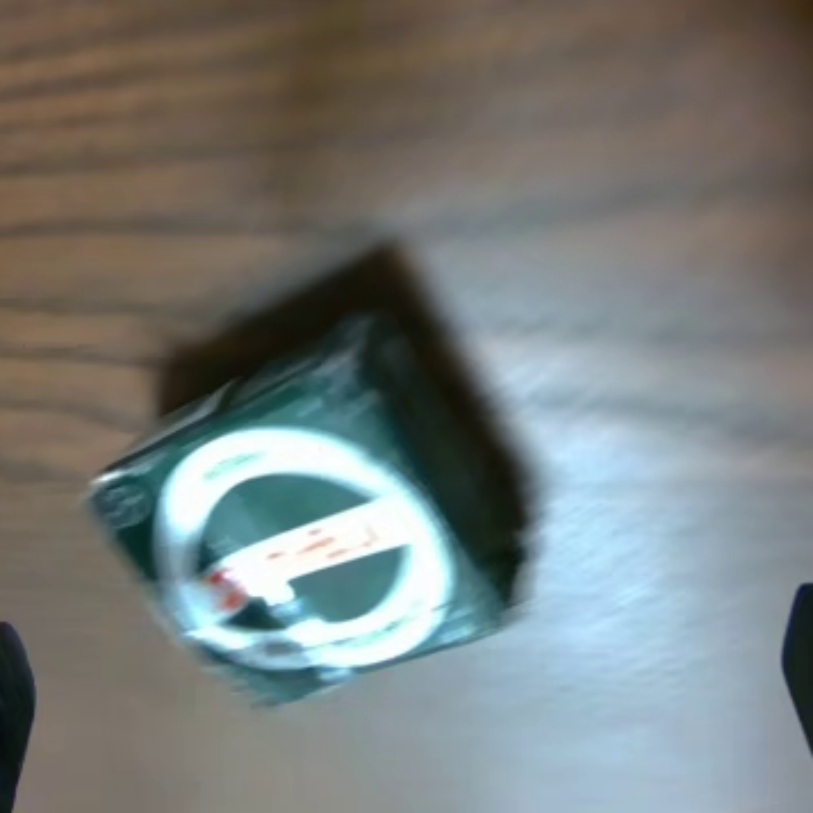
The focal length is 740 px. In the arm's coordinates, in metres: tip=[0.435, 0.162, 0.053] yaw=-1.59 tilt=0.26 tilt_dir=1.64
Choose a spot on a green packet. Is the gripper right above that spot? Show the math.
Green packet: pixel (310, 524)
Spot straight below the gripper: (444, 508)
Gap right in the image ≈ -0.023 m
Gap up in the image ≈ -0.003 m
Image right, in the arm's axes = (cos(yaw), sin(yaw)) = (cos(-1.59), sin(-1.59)) = (-0.019, -1.000)
Image up, in the arm's axes = (-sin(yaw), cos(yaw)) = (1.000, -0.019)
Move = gap right × image right + gap up × image up = -0.023 × (-0.019, -1.000) + (-0.003) × (1.000, -0.019) = (-0.003, 0.023) m
Target = tip + move = (0.435, 0.162) + (-0.003, 0.023) = (0.432, 0.185) m
Distance to move = √((-0.003)² + 0.023²) = 0.023 m
Lined up (within 0.02 m)? 0.023 ≥ 0.02, so no
